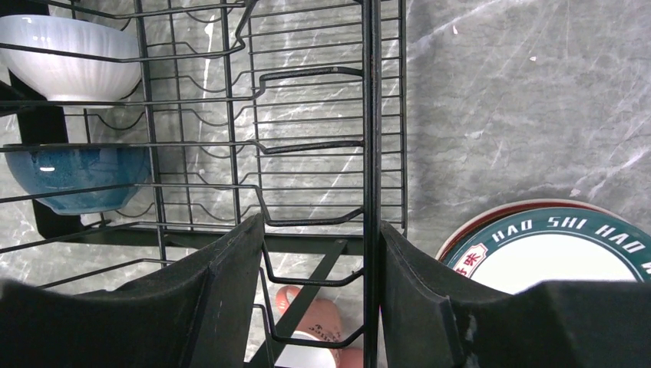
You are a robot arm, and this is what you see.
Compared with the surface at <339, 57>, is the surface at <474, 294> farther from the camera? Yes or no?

No.

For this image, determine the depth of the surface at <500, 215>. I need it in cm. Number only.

29.9

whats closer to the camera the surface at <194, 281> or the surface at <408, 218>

surface at <194, 281>

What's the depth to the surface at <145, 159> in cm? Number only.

37.9

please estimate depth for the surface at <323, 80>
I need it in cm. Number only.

35.3

